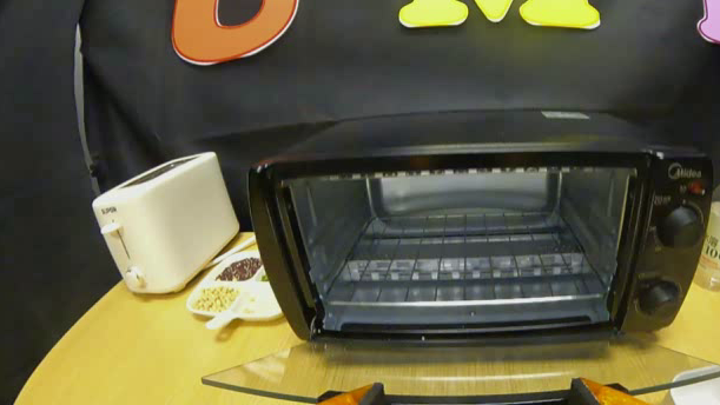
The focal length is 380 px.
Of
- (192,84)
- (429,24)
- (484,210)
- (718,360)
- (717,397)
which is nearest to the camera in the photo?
(717,397)

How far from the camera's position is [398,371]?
0.911 ft

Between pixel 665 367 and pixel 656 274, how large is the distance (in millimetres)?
94

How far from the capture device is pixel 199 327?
38.4cm

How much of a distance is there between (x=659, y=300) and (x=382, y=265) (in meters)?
0.249

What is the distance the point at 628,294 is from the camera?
21.3cm

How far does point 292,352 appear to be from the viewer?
0.325 meters

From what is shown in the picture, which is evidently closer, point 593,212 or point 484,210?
point 593,212

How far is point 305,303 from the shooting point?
0.293 meters

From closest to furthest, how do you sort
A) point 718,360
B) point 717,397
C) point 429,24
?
1. point 717,397
2. point 718,360
3. point 429,24

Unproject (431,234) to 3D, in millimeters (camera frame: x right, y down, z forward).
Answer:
(79, 41, 408)

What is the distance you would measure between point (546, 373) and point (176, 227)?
0.457 meters

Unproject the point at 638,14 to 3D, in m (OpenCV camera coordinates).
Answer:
(0.433, -0.393, 0.442)

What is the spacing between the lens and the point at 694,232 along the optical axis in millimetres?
178

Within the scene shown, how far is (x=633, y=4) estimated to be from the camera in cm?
43.9

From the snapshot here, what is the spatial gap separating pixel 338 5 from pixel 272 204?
46.8 cm

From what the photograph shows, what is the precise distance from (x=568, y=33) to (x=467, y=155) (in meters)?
0.472

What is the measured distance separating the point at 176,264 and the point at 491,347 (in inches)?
15.51

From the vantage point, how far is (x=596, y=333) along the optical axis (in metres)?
0.230

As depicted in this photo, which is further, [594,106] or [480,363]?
[594,106]

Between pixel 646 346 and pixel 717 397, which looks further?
pixel 646 346

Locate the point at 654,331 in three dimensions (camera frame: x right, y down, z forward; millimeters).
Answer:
(250, 129, 235)

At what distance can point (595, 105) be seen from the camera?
1.675 ft
